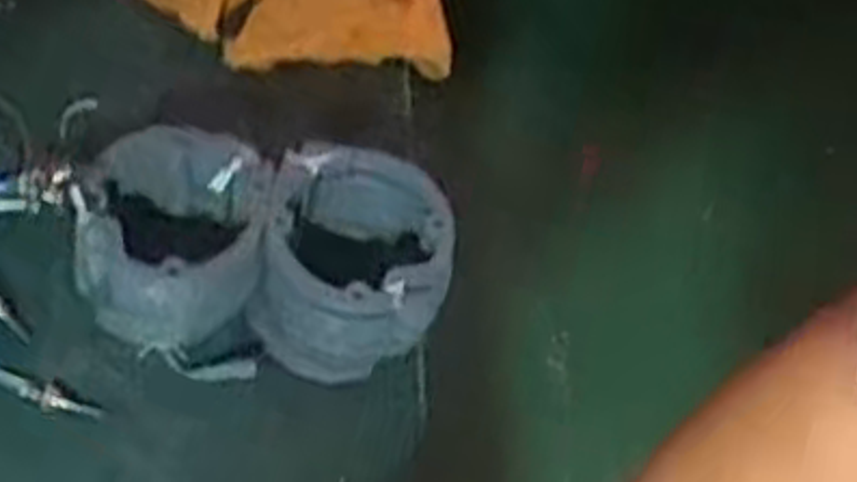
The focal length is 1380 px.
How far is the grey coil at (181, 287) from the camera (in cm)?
76.7
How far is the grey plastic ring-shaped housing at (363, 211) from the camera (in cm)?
76.6
